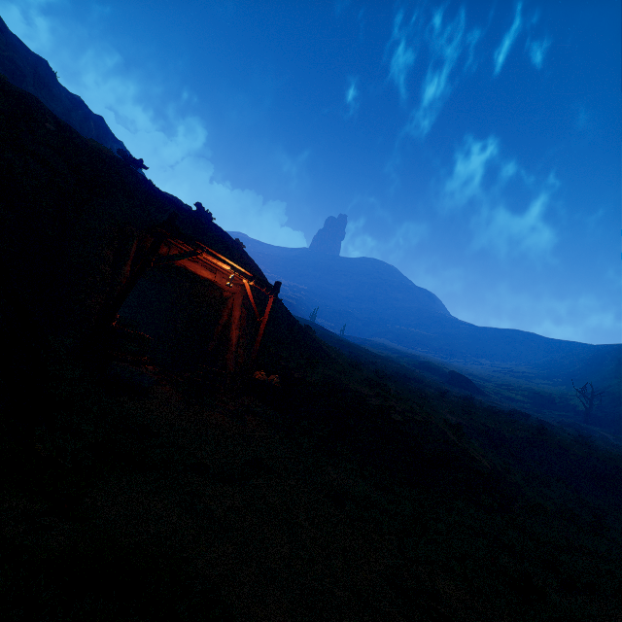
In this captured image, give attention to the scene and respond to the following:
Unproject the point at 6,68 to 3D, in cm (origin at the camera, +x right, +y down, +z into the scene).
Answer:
(-2515, -2002, 2567)

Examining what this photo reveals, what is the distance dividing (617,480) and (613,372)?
65.0 m

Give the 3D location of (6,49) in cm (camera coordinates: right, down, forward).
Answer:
(-2578, -2216, 2631)

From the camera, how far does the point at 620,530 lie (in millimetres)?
12461

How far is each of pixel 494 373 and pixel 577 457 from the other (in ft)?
212

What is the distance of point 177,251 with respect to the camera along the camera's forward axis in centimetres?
1175

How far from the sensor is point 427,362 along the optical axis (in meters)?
61.7

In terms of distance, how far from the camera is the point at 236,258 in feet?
54.1

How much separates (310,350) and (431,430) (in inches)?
307

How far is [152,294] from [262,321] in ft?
39.6

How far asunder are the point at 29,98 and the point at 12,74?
23.6 meters

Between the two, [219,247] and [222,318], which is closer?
[222,318]

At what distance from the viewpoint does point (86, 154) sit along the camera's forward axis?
1123 centimetres

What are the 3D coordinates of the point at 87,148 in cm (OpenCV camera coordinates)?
(-827, -604, 1153)

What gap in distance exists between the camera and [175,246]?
11758mm

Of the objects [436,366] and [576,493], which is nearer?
[576,493]

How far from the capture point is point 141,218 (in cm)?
1116

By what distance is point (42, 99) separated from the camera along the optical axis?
29000mm

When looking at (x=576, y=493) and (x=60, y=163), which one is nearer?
(x=60, y=163)

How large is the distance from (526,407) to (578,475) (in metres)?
42.1

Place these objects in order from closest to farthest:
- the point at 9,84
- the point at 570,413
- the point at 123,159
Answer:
the point at 9,84
the point at 123,159
the point at 570,413

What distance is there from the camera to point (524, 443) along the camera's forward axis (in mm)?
18984

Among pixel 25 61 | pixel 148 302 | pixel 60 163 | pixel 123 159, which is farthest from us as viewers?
pixel 25 61
